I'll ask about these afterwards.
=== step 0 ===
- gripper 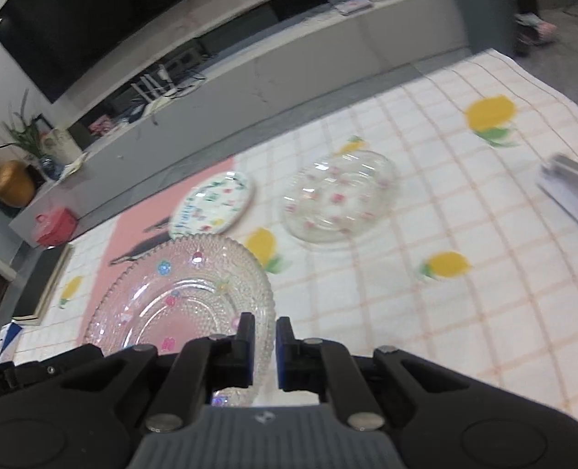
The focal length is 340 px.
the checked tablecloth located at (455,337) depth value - 24.2 cm.
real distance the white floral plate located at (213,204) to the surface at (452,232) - 33.7 cm.
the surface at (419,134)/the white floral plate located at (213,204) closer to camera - The surface at (419,134).
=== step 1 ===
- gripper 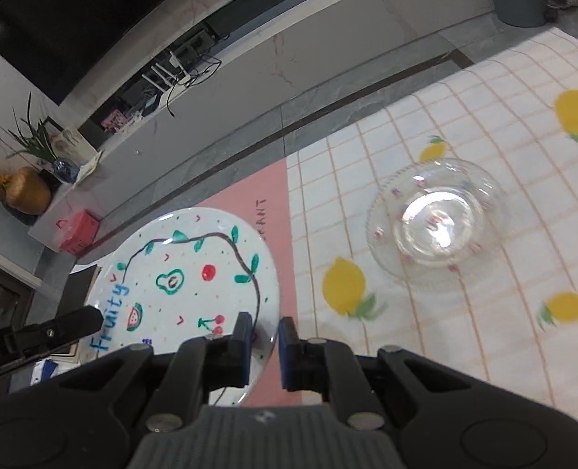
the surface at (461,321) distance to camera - 25.5 cm.
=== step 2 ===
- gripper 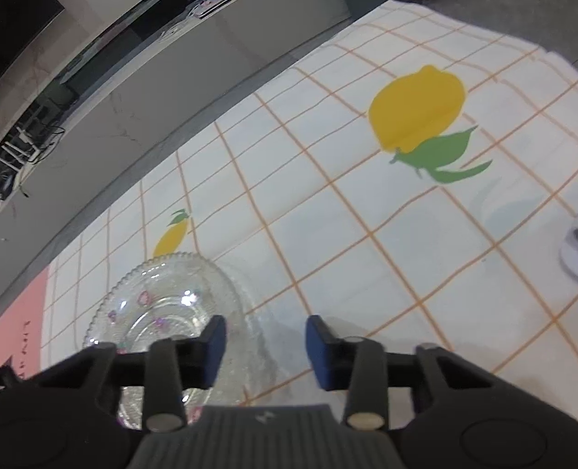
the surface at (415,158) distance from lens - 19.3 cm.
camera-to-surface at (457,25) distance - 25.0 cm.
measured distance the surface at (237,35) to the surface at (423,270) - 122.7 cm.
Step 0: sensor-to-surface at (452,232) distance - 30.4 cm.
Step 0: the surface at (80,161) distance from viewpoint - 170.0 cm.
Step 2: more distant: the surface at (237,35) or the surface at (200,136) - The surface at (237,35).
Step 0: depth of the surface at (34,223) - 195.3 cm.
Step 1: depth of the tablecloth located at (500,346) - 22.5 cm.
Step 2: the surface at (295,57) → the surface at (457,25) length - 103.7 cm.
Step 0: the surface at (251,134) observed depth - 152.1 cm.
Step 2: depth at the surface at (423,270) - 15.8 cm.
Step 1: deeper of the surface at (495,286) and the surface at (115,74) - The surface at (115,74).
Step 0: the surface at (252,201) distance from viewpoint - 47.7 cm.
